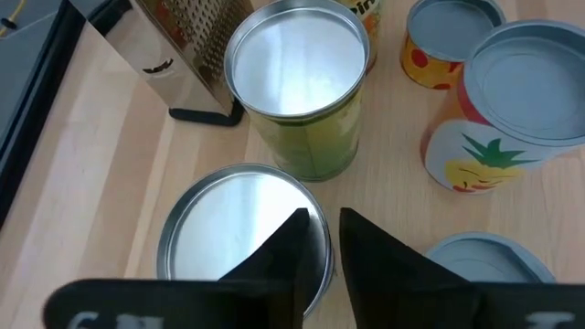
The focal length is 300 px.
| end effector tip to the green can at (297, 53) distance | 8 cm |
